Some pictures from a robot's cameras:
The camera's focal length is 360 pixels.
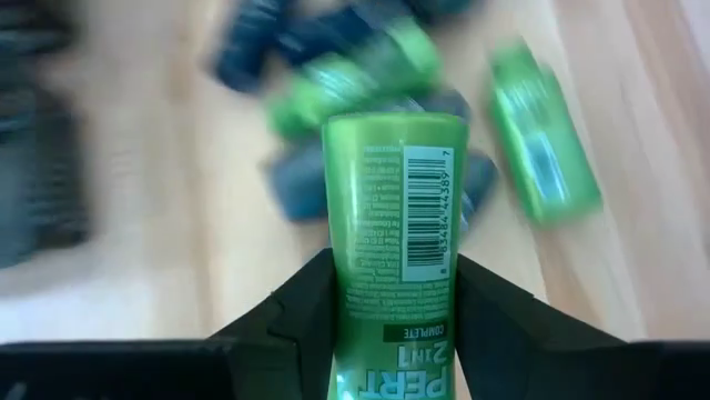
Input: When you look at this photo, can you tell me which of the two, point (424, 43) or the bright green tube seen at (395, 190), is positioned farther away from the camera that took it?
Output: Point (424, 43)
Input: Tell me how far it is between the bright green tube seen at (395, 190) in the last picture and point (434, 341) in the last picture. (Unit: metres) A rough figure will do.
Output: 0.04 m
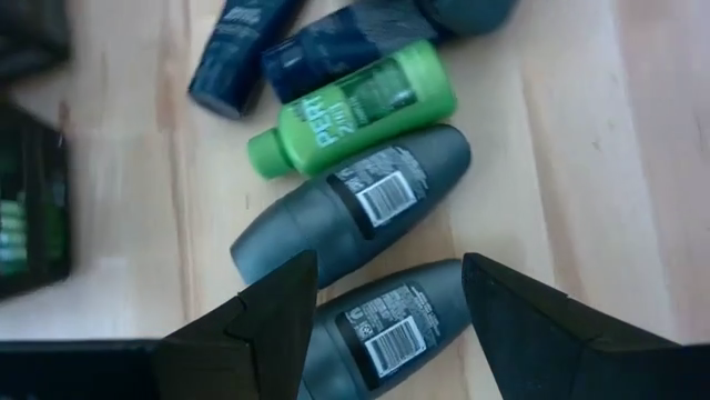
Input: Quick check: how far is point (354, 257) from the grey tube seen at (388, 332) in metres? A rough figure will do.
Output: 0.03 m
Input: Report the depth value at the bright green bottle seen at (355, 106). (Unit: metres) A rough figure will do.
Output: 0.16 m
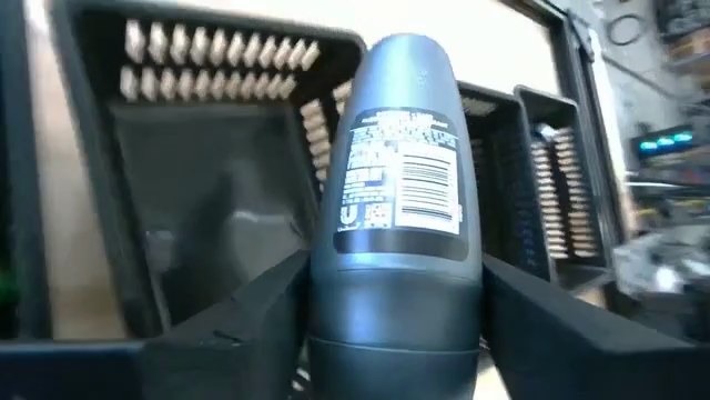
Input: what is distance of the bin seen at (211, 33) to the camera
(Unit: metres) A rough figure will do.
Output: 0.13 m
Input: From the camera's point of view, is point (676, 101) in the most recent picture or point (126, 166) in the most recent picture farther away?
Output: Point (676, 101) in the most recent picture
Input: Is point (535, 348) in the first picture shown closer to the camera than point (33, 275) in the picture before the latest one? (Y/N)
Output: Y
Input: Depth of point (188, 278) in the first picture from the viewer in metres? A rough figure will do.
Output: 0.20 m
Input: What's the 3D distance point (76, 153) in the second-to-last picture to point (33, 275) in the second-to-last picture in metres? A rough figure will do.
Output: 0.07 m
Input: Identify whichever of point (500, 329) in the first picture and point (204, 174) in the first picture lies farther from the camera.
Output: Point (204, 174) in the first picture
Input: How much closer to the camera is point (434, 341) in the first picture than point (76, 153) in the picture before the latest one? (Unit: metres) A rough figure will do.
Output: 0.13 m
